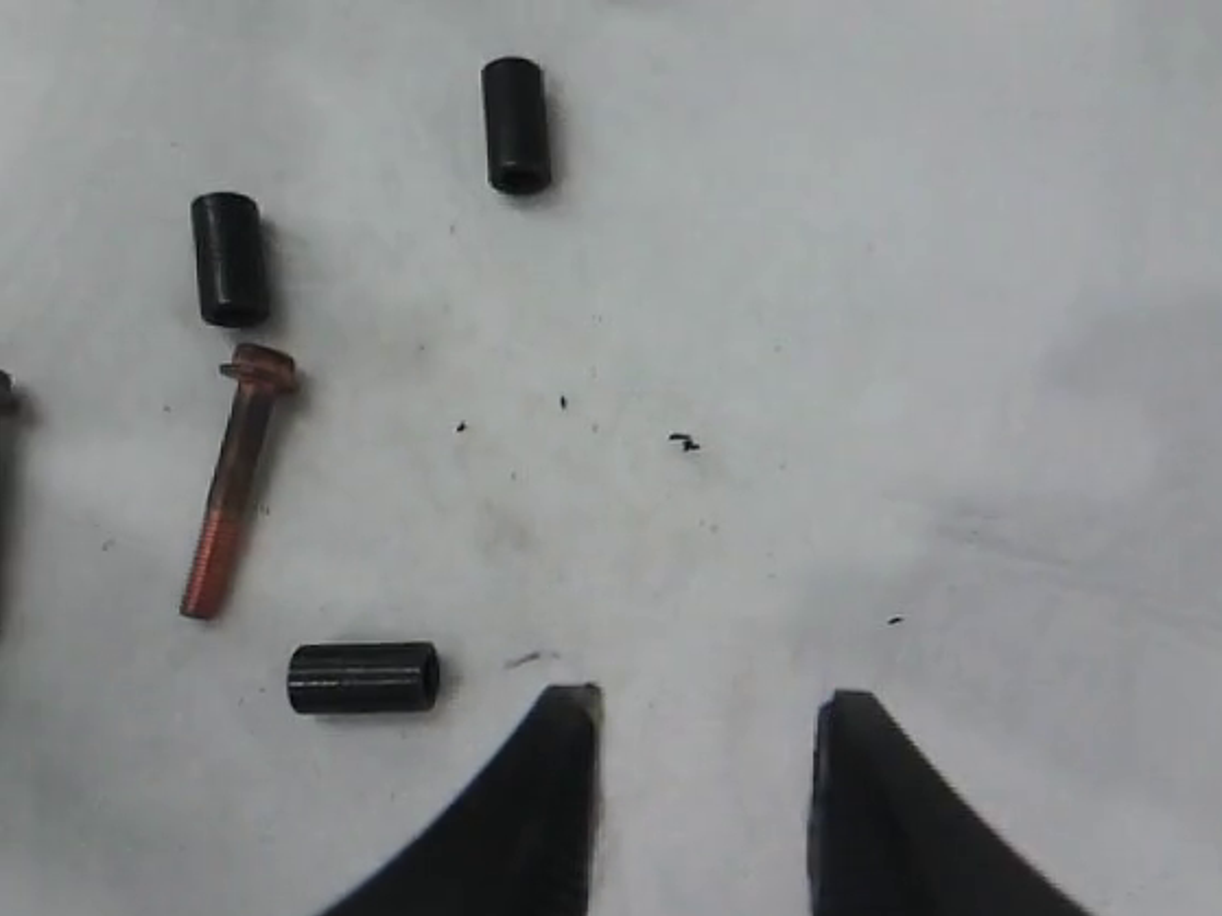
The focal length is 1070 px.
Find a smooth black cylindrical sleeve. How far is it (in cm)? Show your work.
Pixel: (333, 678)
Endpoints: (289, 678), (438, 678)
Size in pixels = 438 - 289 = 149 px
Actual size ≈ 3.7 cm
Distance from the camera = focal length * actual size / size in pixels = 1070 * 3.7 / 149 = 26.6 cm
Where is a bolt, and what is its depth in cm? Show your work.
Pixel: (265, 372)
Endpoints: (219, 611), (263, 348)
Size in pixels = sqrt((263 - 219)^2 + (611 - 348)^2) = 267 px
Actual size ≈ 7.3 cm
Distance from the camera = focal length * actual size / size in pixels = 1070 * 7.3 / 267 = 29.3 cm
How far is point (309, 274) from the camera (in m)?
0.31
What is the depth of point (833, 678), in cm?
28.5
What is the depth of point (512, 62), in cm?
30.1
